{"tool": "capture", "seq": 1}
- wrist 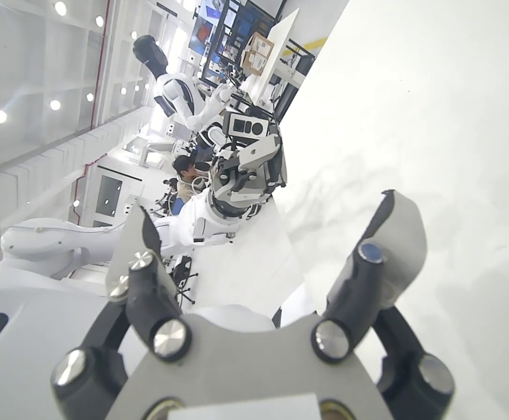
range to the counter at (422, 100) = 0.226 metres
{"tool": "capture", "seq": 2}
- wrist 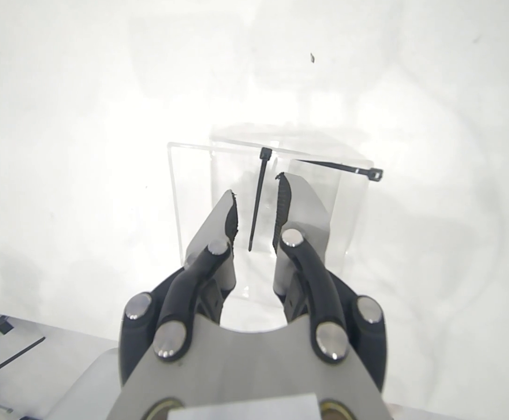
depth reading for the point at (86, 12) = 0.118 metres
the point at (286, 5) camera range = 0.098 metres
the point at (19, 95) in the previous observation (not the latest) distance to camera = 3.228 metres
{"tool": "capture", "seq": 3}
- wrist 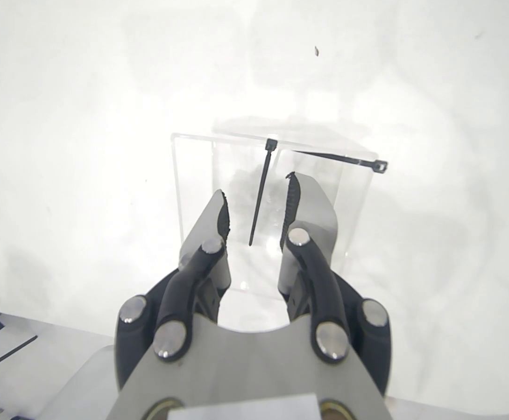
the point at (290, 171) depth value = 0.138 metres
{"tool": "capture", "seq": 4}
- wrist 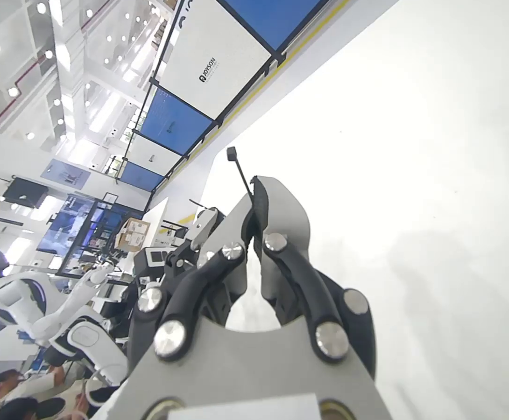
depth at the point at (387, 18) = 0.324 metres
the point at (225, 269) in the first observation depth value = 2.949 metres
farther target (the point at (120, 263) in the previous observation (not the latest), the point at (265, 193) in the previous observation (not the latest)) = the point at (120, 263) in the previous observation (not the latest)
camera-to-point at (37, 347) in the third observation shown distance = 2.015 metres
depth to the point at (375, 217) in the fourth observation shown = 0.241 metres
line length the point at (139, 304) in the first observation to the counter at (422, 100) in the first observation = 0.316 metres
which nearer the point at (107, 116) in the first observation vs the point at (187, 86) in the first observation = the point at (187, 86) in the first observation
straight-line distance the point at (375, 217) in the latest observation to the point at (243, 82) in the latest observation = 2.686 metres
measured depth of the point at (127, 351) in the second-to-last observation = 0.066 metres
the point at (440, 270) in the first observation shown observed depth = 0.170 metres
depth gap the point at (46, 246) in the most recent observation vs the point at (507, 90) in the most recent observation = 3.982 metres
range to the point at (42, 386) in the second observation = 2.412 metres
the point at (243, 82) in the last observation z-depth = 2.416 metres
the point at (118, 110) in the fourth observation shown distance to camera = 5.131 metres
